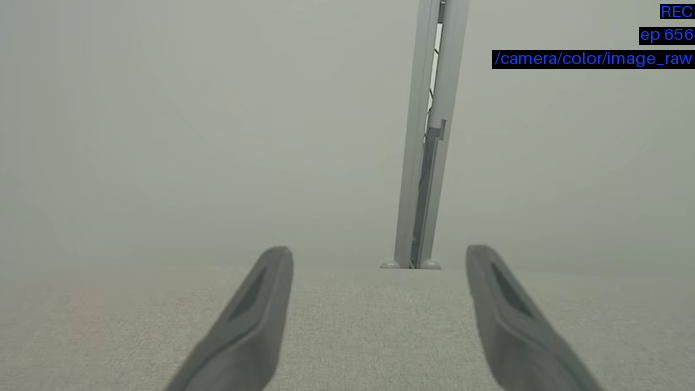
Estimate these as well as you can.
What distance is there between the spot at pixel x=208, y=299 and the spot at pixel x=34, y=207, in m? 0.526
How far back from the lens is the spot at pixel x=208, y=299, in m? 0.412
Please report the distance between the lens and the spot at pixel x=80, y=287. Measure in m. 0.435
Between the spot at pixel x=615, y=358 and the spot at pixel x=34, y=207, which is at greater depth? spot at pixel x=34, y=207
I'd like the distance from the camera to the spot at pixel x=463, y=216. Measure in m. 0.776
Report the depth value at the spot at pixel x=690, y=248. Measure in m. 0.782
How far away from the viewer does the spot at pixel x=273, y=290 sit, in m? 0.088
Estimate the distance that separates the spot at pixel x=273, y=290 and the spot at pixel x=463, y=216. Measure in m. 0.724
